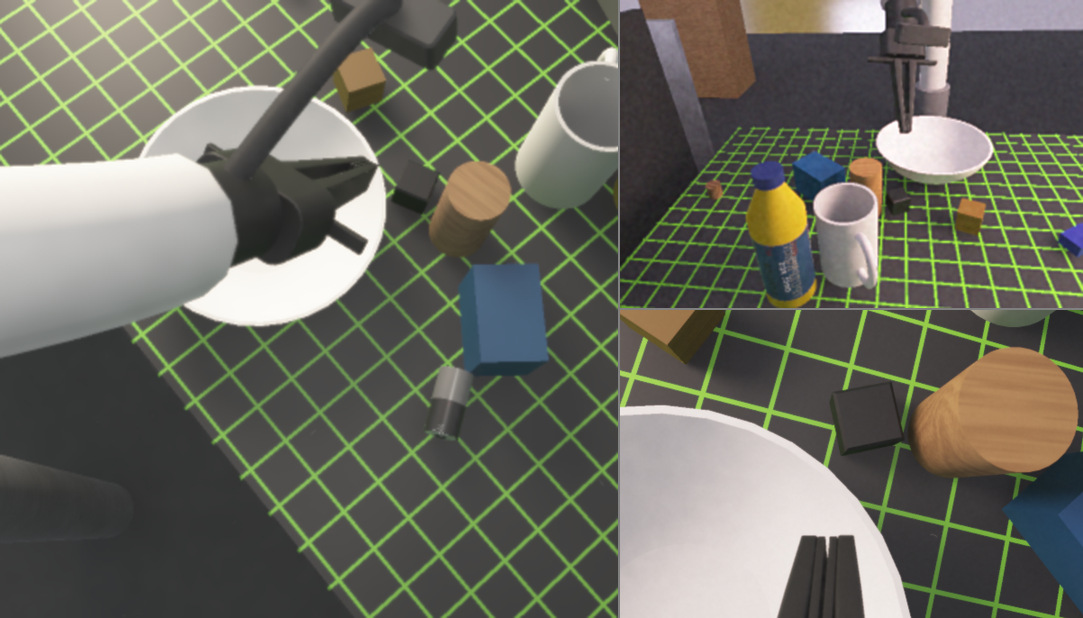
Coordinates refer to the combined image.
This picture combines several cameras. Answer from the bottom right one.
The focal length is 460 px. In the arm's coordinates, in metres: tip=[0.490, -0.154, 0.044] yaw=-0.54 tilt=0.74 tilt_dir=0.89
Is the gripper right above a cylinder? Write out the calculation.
Cylinder: at (995, 417)
Spot straight below the gripper: (820, 534)
Offset right in the picture ≈ 0.059 m
Offset up in the picture ≈ 0.045 m
Picture right, in the arm's axes = (cos(yaw), sin(yaw)) = (cos(-0.54), sin(-0.54)) = (0.858, -0.514)
Picture up, in the arm's axes = (-sin(yaw), cos(yaw)) = (0.514, 0.858)
Move = offset right · picture right + offset up · picture up = 0.059 · (0.858, -0.514) + 0.045 · (0.514, 0.858) = (0.074, 0.008) m
Goal = tip + move = (0.490, -0.154) + (0.074, 0.008) = (0.564, -0.146) m
Distance to move = √(0.074² + 0.008²) = 0.074 m
Lined up (within 0.02 m)? 0.074 ≥ 0.02, so no
